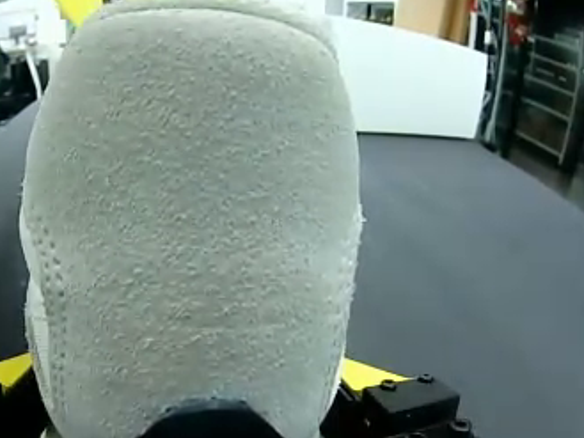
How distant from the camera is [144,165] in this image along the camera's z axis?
0.05 m

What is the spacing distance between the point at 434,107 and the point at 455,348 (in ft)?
1.41

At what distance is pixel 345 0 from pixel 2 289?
5.27 metres

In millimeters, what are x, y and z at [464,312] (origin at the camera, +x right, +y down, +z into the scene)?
(97, 49, 187)

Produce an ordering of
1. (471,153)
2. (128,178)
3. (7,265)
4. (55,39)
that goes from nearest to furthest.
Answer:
(128,178)
(7,265)
(471,153)
(55,39)

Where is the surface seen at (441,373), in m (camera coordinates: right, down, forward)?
(0.070, 0.065, 0.148)

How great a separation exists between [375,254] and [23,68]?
4.54 meters

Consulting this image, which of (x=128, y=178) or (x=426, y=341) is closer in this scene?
(x=128, y=178)

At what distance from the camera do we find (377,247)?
232 millimetres

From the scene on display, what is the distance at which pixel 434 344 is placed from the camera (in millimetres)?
163

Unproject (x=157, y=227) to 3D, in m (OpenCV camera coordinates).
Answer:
(-0.020, 0.001, 0.054)

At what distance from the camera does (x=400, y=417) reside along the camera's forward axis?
70 millimetres

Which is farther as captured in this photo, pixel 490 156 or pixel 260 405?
pixel 490 156

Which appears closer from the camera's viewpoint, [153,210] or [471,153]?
[153,210]

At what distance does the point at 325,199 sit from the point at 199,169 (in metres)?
0.02

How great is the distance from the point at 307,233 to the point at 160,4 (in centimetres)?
4.6

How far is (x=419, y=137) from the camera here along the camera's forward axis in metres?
0.52

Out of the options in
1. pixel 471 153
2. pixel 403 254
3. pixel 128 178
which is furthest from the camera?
pixel 471 153

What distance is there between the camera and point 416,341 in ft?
0.54

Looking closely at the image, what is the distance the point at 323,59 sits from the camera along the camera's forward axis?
2.49 inches

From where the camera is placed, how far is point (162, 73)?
0.05 meters

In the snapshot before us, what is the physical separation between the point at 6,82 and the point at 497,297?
14.807 feet

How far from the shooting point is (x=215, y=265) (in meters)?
0.06
